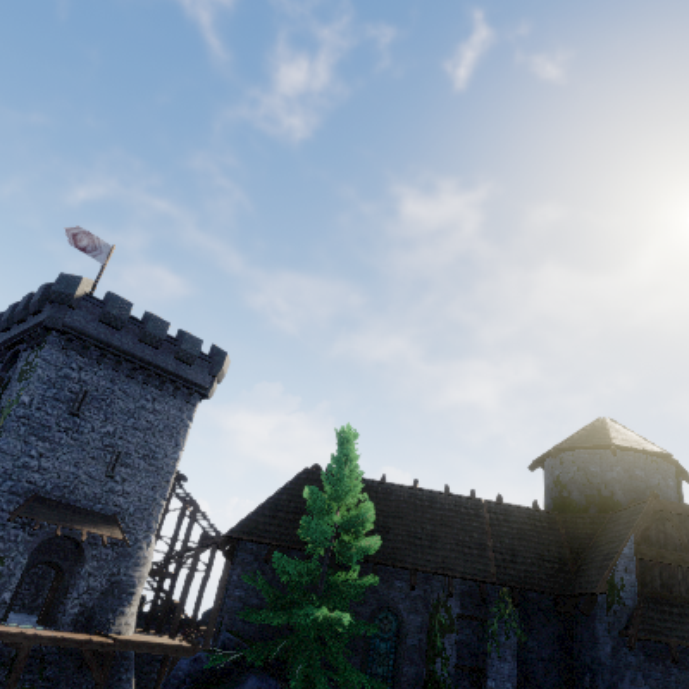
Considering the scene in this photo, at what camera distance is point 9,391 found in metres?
31.4

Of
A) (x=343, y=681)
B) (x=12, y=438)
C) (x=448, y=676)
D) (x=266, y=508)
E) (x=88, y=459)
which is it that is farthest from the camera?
(x=88, y=459)

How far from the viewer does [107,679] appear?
2981 cm

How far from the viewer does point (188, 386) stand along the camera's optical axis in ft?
119

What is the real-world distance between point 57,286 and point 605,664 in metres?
30.9

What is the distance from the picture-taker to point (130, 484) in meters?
32.9

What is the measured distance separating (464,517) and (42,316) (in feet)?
84.4

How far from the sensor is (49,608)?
2987cm

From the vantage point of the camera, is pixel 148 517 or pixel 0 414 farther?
pixel 148 517

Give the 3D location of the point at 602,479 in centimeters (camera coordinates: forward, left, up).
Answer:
(2211, -1053, -553)

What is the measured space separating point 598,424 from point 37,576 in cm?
3423

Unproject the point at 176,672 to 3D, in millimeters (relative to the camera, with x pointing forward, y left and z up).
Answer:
(15608, 4459, -8841)

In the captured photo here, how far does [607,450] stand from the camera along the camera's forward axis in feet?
73.9

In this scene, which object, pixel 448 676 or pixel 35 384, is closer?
pixel 448 676

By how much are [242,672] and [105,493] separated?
63.6 ft

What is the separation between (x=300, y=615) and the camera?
16.0 metres

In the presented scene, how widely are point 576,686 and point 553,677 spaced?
0.75 m

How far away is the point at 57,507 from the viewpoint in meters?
29.9

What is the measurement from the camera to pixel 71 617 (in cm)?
2947

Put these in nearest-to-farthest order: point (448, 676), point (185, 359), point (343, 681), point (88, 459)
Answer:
1. point (343, 681)
2. point (448, 676)
3. point (88, 459)
4. point (185, 359)

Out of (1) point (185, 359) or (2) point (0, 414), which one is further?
(1) point (185, 359)

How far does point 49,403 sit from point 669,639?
1164 inches

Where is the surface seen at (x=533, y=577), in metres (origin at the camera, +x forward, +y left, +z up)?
(19.62, -6.76, -8.31)
